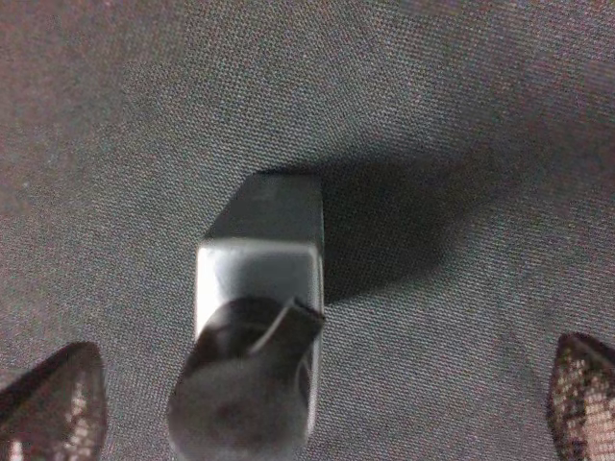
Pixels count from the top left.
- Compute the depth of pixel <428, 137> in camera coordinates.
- Approx. 24.9 cm.
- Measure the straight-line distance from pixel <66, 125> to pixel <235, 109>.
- Approx. 7.3 cm.
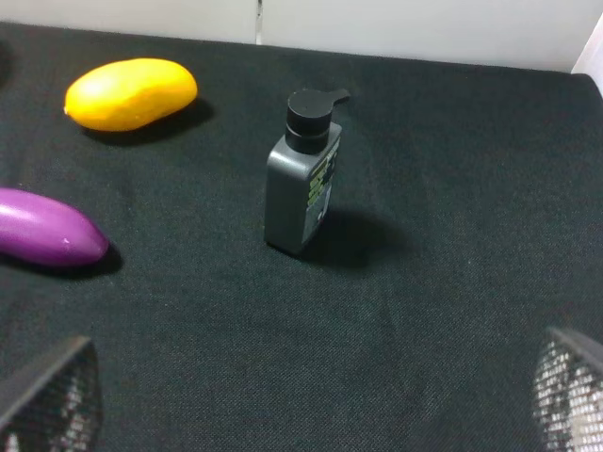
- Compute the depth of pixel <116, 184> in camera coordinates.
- Approx. 50.4 cm.
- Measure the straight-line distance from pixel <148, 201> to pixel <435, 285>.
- Approx. 25.5 cm.
